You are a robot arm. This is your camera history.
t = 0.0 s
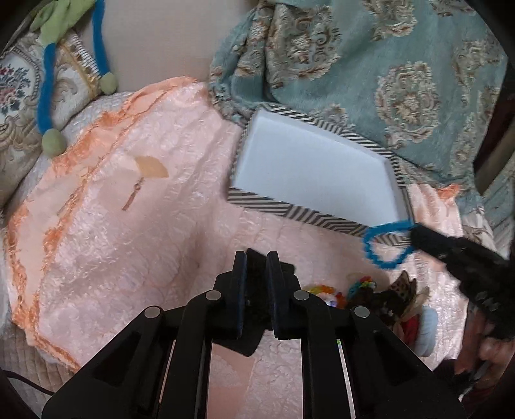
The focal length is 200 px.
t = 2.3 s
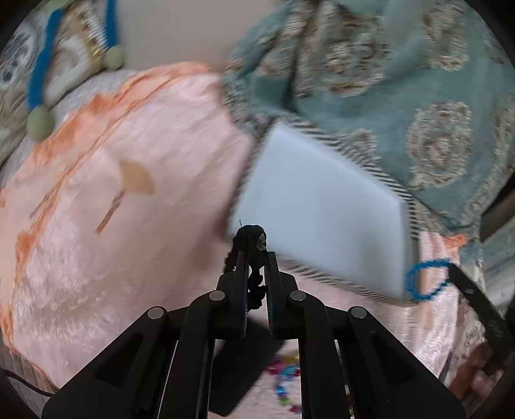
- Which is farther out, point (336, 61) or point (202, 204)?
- Point (336, 61)
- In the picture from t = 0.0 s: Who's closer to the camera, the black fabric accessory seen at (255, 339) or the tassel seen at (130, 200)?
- The black fabric accessory
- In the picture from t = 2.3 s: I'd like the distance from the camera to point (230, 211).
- 8.0 inches
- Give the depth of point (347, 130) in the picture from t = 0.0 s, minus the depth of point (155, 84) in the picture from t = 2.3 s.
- 4.0 inches
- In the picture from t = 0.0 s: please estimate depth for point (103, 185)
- 9.1 inches
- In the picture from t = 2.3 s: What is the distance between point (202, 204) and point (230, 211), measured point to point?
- 1.2 inches
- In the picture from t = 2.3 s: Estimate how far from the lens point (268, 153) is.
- 11.3 inches
